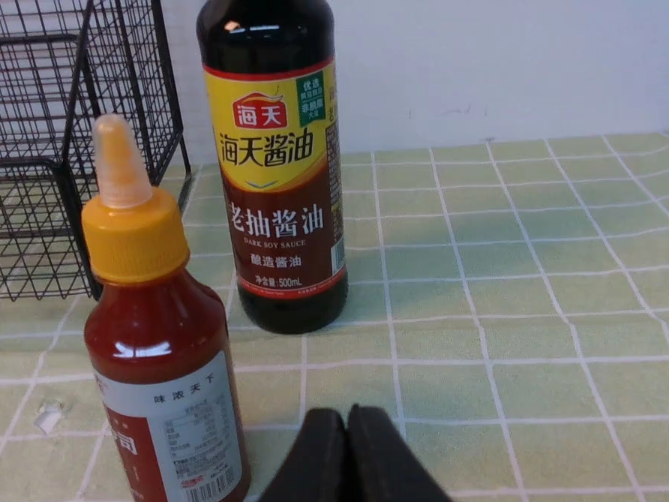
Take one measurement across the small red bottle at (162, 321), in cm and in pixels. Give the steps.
Real size ≈ 5.0 cm
Endpoints: (84, 334), (225, 312)
Apparent size = √((225 − 84)² + (334 − 312)²) = 143 px
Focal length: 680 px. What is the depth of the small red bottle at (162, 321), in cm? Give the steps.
Distance from the camera = focal length × real size ÷ apparent size = 680 × 5.0 ÷ 143 = 23.8 cm
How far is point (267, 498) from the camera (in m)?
0.086
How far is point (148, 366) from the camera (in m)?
0.234
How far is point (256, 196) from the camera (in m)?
0.340
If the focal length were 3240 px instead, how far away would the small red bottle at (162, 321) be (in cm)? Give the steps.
Distance from the camera = focal length × real size ÷ apparent size = 3240 × 5.0 ÷ 143 = 113.3 cm
